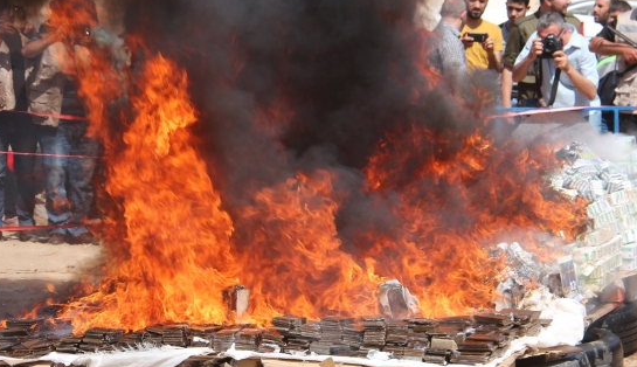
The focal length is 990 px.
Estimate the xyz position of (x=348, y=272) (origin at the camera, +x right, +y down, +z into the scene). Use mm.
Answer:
(192, 566, 6284)

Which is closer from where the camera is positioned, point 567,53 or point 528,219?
point 528,219

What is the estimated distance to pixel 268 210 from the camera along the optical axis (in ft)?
21.6

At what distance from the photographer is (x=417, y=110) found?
25.4ft

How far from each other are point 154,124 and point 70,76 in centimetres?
567

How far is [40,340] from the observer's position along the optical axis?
18.5 ft

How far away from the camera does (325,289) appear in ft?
20.6

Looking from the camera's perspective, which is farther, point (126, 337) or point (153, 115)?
point (153, 115)

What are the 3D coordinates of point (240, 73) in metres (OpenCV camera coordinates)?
(-0.55, -0.77, 6.89)

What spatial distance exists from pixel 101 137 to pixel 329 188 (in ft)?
5.74

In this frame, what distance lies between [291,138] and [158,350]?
2330mm

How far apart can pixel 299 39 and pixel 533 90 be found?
4.28 m

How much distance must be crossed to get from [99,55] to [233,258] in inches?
76.1

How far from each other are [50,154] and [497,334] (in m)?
7.63

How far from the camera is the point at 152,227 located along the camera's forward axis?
638 cm

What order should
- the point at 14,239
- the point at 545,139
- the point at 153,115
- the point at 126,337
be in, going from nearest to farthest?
1. the point at 126,337
2. the point at 153,115
3. the point at 545,139
4. the point at 14,239

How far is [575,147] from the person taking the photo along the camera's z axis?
26.4 ft

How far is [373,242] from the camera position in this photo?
6.83 metres

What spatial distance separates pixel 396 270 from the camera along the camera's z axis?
658 centimetres

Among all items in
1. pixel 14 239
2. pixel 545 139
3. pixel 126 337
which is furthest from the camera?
pixel 14 239

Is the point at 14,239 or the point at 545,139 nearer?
the point at 545,139

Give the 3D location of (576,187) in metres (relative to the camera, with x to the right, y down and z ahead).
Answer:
(1.89, 0.03, 7.30)

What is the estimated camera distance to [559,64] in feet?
31.1
